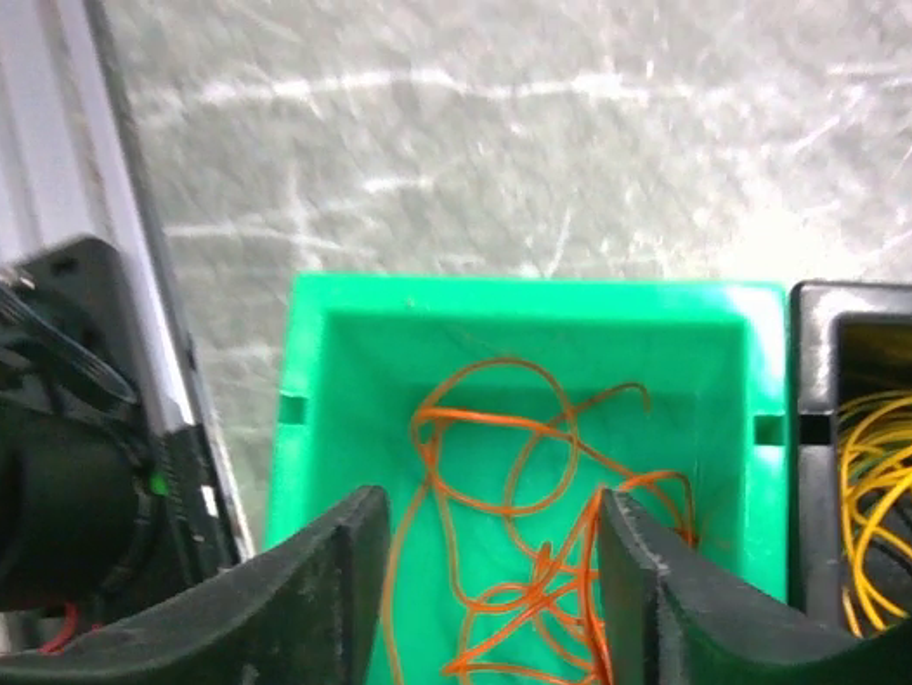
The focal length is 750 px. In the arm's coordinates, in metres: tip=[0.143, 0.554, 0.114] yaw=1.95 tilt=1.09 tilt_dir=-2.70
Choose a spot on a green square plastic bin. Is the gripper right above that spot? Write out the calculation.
Green square plastic bin: at (387, 333)
Where the gripper would land: (541, 535)
Error right in the picture ~ -0.033 m
Error up in the picture ~ 0.047 m
Picture right, in the arm's axes = (cos(yaw), sin(yaw)) = (cos(1.95), sin(1.95)) = (-0.370, 0.929)
Picture up, in the arm's axes = (-sin(yaw), cos(yaw)) = (-0.929, -0.370)
Move = error right * picture right + error up * picture up = -0.033 * (-0.370, 0.929) + 0.047 * (-0.929, -0.370) = (-0.031, -0.048) m
Goal = tip + move = (0.143, 0.554) + (-0.031, -0.048) = (0.112, 0.506) m
Distance to move = sqrt((-0.031)**2 + (-0.048)**2) = 0.057 m
Lined up (within 0.02 m)? 0.057 >= 0.02, so no
